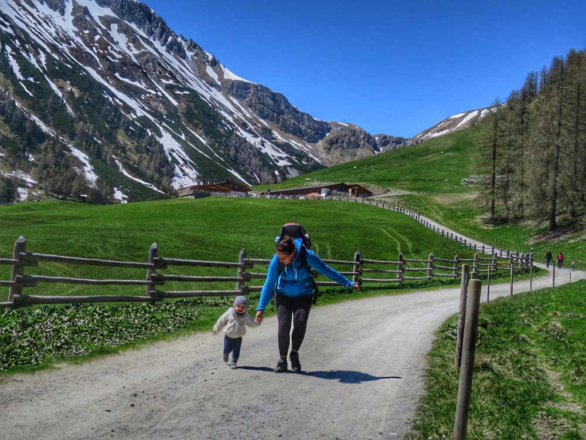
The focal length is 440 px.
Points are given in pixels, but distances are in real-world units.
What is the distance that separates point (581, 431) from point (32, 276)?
1185 cm

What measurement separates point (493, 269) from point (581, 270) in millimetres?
9922

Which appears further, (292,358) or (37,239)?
(37,239)

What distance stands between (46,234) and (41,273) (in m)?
12.1

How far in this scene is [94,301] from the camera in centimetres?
1195

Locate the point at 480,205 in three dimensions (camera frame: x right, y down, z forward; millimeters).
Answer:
(29597, -2263, 69375)

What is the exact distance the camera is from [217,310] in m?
13.2

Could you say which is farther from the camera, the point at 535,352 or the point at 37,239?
the point at 37,239

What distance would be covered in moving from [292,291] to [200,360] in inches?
86.8

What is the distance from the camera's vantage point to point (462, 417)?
4.41 m

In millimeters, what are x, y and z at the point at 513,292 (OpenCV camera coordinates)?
(11168, 3673, 22344)

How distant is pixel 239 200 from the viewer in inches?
2975

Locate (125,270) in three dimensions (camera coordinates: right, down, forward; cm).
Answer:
(-1015, 308, 2672)

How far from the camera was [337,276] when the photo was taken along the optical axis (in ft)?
25.5

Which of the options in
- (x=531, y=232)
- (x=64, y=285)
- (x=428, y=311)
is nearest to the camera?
(x=428, y=311)

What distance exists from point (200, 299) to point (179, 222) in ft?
115

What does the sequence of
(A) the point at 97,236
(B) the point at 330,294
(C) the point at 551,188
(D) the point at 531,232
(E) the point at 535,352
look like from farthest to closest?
(D) the point at 531,232
(C) the point at 551,188
(A) the point at 97,236
(B) the point at 330,294
(E) the point at 535,352

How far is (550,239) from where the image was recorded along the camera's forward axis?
47.9 meters

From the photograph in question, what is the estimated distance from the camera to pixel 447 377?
7375 mm

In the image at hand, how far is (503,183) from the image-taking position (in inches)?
2459

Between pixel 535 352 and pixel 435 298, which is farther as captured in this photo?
pixel 435 298

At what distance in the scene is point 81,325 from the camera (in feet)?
31.5

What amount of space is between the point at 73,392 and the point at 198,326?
16.0 feet
